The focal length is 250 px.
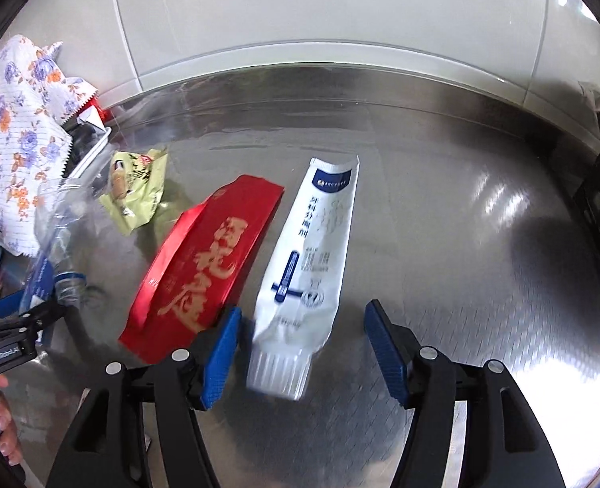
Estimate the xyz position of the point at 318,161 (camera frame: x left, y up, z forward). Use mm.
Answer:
(-15, 68, 192)

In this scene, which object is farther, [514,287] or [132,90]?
[132,90]

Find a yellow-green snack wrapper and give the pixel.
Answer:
(133,187)

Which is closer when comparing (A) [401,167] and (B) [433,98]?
(A) [401,167]

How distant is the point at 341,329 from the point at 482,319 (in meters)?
0.089

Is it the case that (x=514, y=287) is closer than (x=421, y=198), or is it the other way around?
(x=514, y=287)

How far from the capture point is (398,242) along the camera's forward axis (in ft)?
0.487

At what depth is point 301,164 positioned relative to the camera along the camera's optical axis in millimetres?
198

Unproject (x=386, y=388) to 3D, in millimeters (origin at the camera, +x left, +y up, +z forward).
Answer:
(-42, -71, 101)

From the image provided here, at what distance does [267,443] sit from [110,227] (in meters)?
0.215

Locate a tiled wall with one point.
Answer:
[306,21]

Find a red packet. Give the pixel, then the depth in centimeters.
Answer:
(204, 260), 13.3 centimeters

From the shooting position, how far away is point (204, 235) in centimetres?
14.2

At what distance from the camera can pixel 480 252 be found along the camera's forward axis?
0.456 ft

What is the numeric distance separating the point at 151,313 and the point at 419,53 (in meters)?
0.362

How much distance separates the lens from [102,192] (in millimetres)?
212

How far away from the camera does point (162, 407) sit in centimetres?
4.9

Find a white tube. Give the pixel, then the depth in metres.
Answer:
[306, 268], 0.133 metres

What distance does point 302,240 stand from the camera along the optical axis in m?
0.145

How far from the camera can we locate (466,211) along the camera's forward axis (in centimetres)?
16.0

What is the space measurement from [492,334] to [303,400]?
0.382 ft
